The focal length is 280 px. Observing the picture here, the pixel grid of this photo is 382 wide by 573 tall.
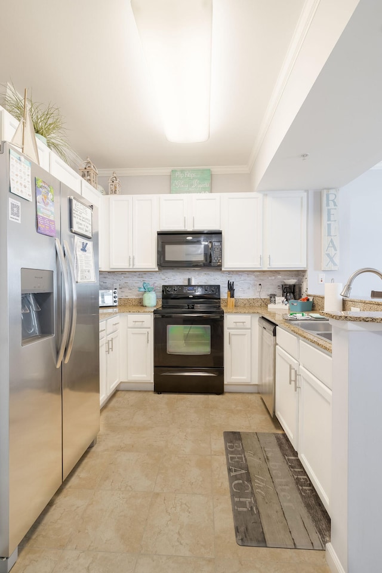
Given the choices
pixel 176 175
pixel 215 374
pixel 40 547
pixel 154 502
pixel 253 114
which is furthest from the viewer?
pixel 176 175

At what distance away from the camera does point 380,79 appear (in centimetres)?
145

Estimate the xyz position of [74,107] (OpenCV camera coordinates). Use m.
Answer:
(-1.00, -1.53, 2.44)

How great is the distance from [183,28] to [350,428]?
208cm

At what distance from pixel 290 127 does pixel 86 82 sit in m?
1.54

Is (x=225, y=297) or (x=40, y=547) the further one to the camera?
(x=225, y=297)

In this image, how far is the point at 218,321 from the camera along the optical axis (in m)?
3.08

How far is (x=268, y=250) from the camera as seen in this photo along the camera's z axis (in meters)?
3.33

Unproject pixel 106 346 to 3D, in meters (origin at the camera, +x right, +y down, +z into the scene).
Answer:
(-0.82, 0.58, 2.77)

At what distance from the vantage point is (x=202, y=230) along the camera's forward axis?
11.0 feet

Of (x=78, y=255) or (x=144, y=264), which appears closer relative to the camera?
(x=78, y=255)

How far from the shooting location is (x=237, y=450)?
2076 millimetres

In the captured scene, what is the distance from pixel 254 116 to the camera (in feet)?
8.39

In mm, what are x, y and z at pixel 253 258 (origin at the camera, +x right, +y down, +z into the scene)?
(739, -329, 3373)

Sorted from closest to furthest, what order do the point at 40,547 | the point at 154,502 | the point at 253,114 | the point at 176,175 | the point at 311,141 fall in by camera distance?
1. the point at 40,547
2. the point at 154,502
3. the point at 311,141
4. the point at 253,114
5. the point at 176,175

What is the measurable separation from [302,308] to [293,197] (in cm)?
128

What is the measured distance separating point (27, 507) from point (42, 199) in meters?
1.43

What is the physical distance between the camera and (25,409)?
127 cm

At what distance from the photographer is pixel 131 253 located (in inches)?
137

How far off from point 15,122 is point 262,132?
6.84ft

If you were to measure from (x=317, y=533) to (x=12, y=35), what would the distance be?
10.7 ft

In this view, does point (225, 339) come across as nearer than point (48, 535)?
No

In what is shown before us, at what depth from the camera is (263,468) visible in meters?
1.87
